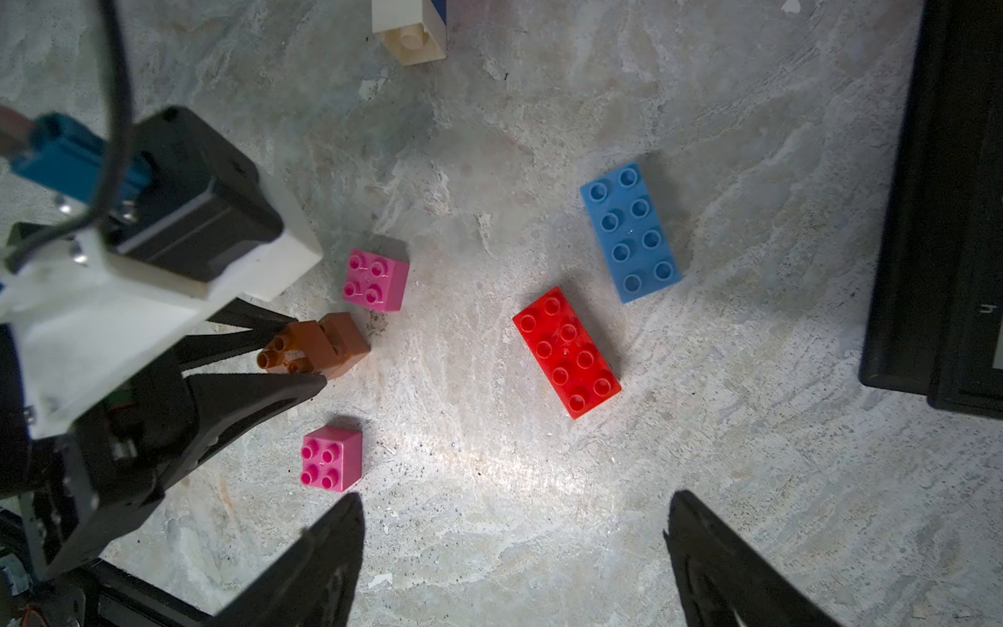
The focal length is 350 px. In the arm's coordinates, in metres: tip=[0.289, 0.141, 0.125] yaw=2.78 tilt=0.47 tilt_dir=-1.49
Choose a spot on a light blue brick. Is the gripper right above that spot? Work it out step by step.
Light blue brick: at (618, 199)
Spot straight below the gripper: (555, 390)
Offset right in the image ≈ 0.033 m
Offset up in the image ≈ 0.099 m
Image right, in the arm's axes = (cos(yaw), sin(yaw)) = (cos(2.78), sin(2.78)) = (-0.935, 0.354)
Image up, in the arm's axes = (-sin(yaw), cos(yaw)) = (-0.354, -0.935)
Move = offset right × image right + offset up × image up = 0.033 × (-0.935, 0.354) + 0.099 × (-0.354, -0.935) = (-0.066, -0.081) m
Target = tip + move = (0.289, 0.141) + (-0.066, -0.081) = (0.223, 0.060) m
Distance to move = √((-0.066)² + (-0.081)²) = 0.104 m
Lined up (within 0.02 m)? 0.104 ≥ 0.02, so no
